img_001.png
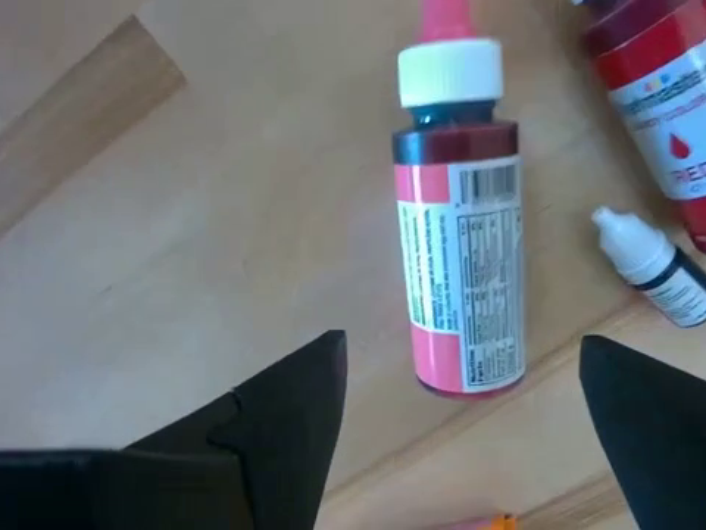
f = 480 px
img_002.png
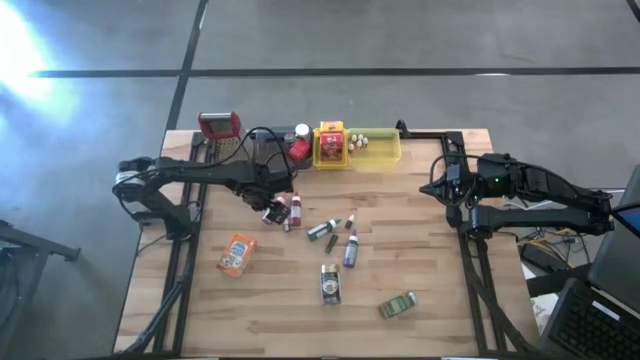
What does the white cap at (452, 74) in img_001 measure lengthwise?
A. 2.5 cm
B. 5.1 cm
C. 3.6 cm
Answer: A
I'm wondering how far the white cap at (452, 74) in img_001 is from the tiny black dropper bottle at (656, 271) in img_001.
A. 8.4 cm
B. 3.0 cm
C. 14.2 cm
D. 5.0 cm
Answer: A
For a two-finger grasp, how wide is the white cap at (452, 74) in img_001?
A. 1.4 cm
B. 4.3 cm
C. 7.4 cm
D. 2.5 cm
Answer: A
